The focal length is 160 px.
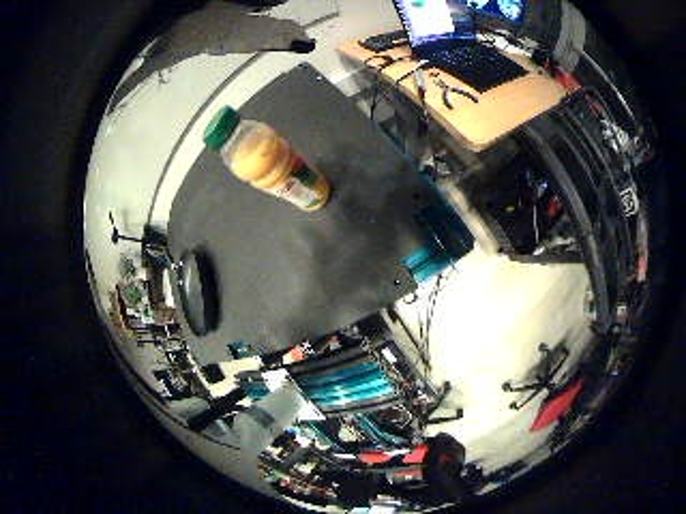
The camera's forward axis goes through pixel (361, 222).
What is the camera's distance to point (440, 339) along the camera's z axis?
89.5cm

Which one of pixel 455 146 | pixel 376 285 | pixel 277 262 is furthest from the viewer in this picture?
pixel 455 146

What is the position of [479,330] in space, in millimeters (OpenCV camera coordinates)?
(705, 743, 863)

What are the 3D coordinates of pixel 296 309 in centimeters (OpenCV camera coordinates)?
(-13.2, 14.6, 23.7)

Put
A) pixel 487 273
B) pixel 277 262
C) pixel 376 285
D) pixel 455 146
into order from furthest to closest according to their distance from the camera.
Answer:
1. pixel 455 146
2. pixel 487 273
3. pixel 277 262
4. pixel 376 285

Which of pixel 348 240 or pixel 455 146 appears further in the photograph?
pixel 455 146

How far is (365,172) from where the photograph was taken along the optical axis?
26.4cm

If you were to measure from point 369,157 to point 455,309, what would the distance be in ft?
3.558

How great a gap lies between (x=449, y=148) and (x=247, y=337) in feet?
4.678

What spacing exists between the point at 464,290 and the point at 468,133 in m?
1.000

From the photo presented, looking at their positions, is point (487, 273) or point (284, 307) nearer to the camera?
point (284, 307)

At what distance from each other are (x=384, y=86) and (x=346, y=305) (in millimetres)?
1050

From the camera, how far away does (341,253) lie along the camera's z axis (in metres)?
0.243

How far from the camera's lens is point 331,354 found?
310mm

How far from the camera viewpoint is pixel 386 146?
0.268m

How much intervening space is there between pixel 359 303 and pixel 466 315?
3.441 ft

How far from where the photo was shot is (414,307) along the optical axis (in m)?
0.969

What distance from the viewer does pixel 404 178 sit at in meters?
0.249

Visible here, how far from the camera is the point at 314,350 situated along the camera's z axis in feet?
1.166

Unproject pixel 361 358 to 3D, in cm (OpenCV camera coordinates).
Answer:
(-3.2, 29.5, 28.7)

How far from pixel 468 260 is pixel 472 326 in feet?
1.535

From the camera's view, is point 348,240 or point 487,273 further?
point 487,273

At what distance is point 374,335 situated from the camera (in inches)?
26.36
